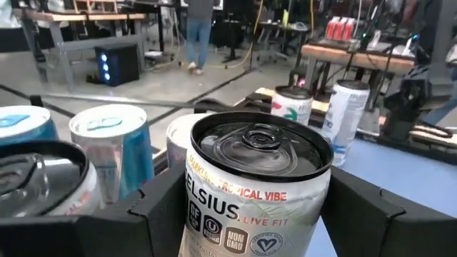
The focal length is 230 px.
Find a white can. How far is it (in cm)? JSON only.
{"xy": [351, 90], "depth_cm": 36.6}
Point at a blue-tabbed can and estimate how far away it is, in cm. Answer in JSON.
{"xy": [27, 125], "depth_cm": 16.0}
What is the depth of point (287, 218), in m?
0.072
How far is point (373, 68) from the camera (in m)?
1.548
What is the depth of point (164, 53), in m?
3.489
